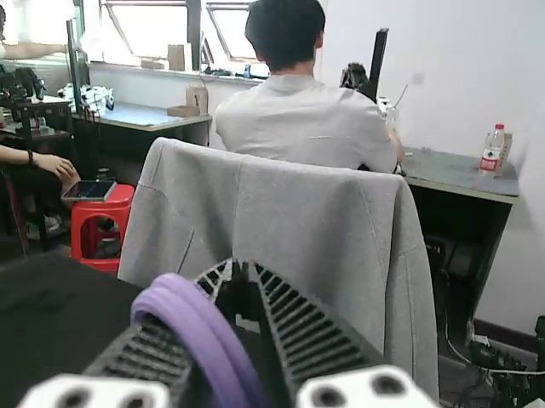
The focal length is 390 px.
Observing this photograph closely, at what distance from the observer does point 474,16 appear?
166.3cm

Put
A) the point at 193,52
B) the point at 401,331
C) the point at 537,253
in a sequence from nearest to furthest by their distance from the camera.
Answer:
the point at 401,331 < the point at 537,253 < the point at 193,52

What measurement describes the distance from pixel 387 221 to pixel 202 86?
2.400 meters

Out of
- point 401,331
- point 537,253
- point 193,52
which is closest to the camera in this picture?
point 401,331

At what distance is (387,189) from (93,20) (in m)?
3.095

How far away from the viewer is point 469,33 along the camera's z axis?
168.9cm

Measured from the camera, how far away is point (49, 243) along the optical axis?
2045mm

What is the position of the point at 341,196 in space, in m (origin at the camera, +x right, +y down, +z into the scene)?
(0.116, -0.005, 0.601)

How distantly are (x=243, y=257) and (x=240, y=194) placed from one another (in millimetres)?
113

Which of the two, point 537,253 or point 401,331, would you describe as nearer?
point 401,331

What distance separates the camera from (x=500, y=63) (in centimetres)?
166.2

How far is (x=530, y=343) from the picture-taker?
1.767 meters

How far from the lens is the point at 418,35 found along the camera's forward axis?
1792mm

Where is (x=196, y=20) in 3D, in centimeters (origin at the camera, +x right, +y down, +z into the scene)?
(-48.9, -124.8, 268.4)

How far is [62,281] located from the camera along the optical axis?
67.8cm

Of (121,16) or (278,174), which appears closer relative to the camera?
(278,174)

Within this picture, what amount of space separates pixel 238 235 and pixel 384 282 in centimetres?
25.2

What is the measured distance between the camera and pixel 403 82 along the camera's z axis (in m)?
1.879

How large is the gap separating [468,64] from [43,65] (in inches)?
107.72

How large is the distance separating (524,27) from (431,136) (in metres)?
0.566

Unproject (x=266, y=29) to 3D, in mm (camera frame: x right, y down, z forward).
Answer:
(1, -382, 861)

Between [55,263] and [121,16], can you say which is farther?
[121,16]

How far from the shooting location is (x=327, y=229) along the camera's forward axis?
615mm
